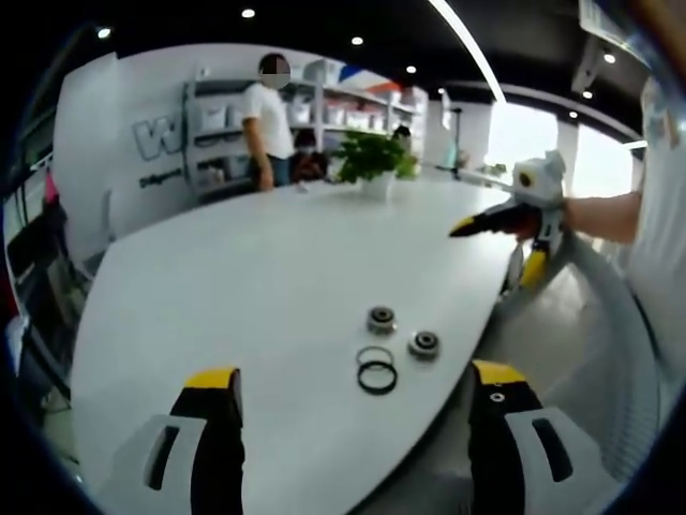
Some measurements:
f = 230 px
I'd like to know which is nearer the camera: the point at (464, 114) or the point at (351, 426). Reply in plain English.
Should be the point at (351, 426).
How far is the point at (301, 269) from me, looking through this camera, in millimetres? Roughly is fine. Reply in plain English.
451mm, roughly.
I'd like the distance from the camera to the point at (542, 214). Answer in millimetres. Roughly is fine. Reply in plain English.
219mm from the camera.
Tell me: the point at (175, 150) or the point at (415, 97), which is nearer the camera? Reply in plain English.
The point at (175, 150) is the nearer one.
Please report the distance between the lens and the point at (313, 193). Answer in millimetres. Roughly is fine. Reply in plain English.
Roughly 1065mm from the viewpoint.
